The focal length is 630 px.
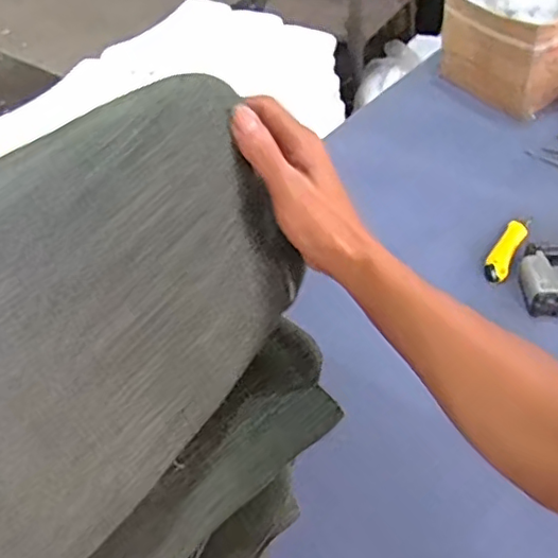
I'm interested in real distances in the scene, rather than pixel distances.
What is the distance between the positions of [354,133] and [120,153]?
1126 mm

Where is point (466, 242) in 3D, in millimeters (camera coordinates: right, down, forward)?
(316, -62, 1045)

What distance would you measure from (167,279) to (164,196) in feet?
0.153

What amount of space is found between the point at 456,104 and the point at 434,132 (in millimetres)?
78

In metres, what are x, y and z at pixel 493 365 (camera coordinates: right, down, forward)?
(0.139, 0.056, 0.400)

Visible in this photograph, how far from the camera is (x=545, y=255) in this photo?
969mm

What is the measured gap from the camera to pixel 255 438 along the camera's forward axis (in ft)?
1.473

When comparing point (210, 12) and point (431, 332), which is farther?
point (210, 12)

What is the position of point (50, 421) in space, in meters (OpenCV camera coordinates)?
(-0.112, 0.070, 0.326)

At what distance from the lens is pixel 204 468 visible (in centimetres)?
43.9

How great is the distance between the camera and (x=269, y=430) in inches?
17.77

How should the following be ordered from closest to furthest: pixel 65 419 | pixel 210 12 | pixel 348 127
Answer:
pixel 65 419 → pixel 348 127 → pixel 210 12

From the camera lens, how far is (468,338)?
0.408 metres

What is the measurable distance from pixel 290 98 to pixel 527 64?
116.3cm

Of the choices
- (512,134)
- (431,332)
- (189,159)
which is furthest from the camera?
(512,134)

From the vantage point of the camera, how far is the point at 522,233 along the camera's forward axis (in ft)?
3.236

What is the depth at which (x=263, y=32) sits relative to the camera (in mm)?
2143

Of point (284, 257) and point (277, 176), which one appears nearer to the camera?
point (277, 176)

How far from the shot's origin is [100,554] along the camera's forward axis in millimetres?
408

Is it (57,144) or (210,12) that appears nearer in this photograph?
(57,144)

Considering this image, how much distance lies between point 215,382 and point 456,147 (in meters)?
0.995

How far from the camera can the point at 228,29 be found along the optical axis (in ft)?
7.199

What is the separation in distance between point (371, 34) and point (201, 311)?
2232mm
